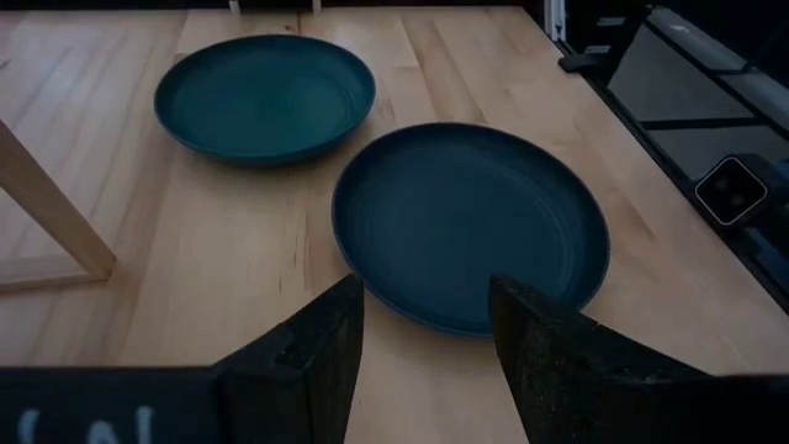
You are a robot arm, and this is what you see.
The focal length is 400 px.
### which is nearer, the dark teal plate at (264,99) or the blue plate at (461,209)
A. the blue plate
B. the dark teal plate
A.

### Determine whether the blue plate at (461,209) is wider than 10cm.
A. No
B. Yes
B.

